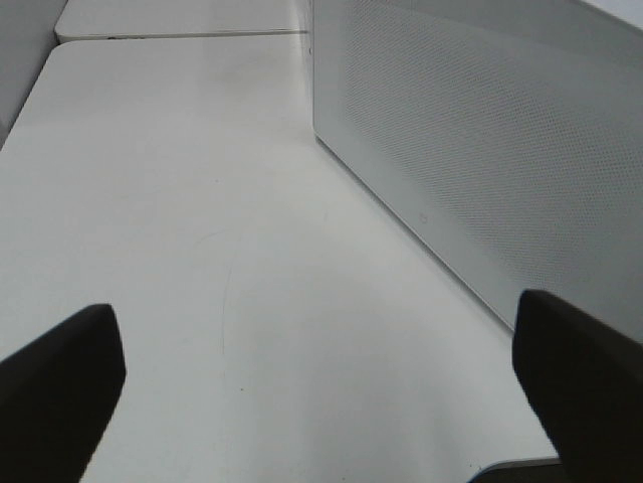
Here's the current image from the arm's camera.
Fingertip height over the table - 10.0 inches
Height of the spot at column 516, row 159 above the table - 6.0 inches
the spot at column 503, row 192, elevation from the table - 4.8 inches
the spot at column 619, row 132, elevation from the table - 8.0 inches
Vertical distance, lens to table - 14.5 inches
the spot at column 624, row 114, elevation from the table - 8.4 inches
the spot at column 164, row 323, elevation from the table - 0.0 inches
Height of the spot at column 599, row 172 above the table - 7.0 inches
